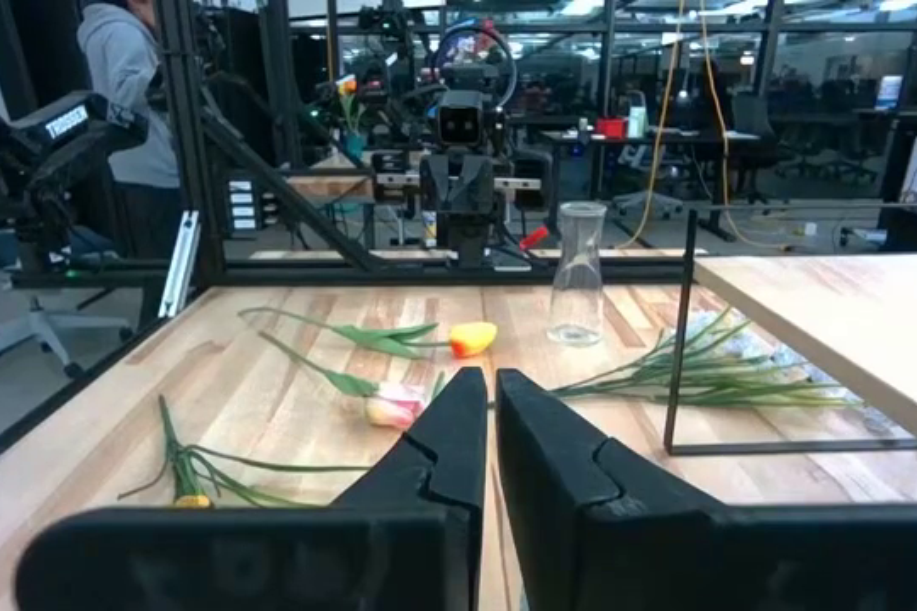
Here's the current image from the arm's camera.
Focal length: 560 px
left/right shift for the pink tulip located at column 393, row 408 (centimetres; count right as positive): -6
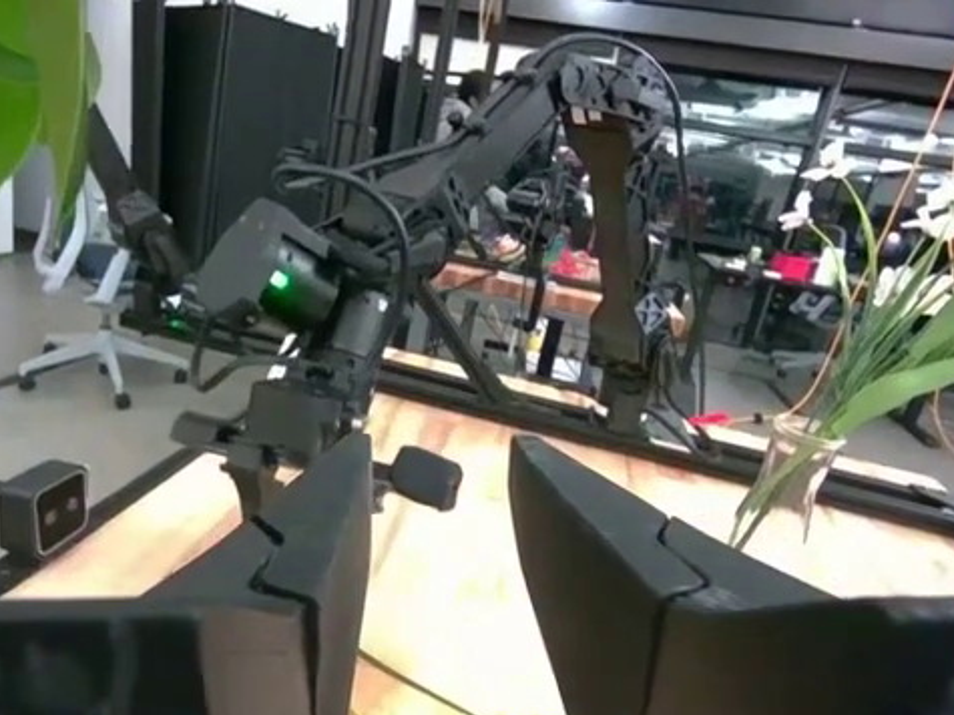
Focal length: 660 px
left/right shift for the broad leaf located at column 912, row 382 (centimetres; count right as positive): 30
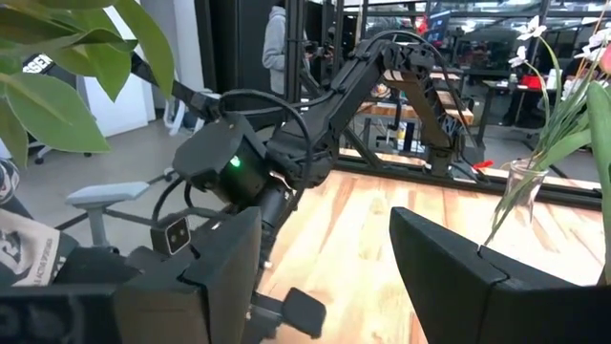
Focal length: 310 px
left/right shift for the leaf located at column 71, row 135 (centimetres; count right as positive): -8
